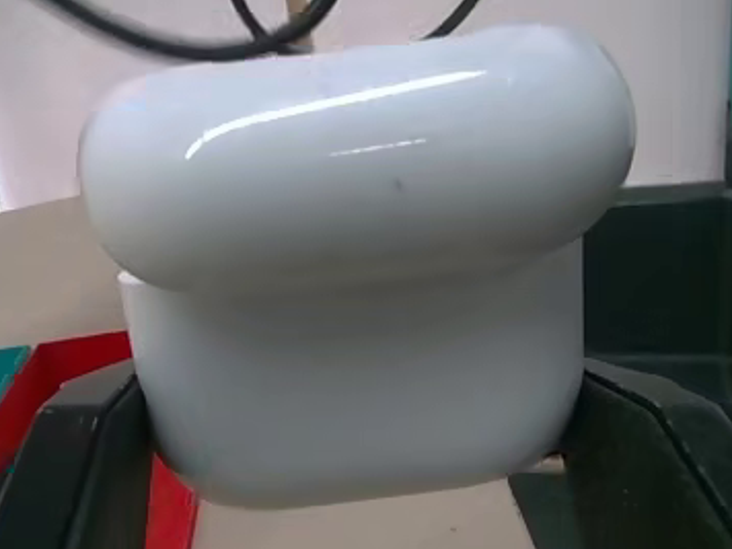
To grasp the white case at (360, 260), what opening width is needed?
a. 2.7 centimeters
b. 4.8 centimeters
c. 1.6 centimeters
b.
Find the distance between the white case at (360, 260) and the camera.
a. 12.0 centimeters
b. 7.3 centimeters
b.
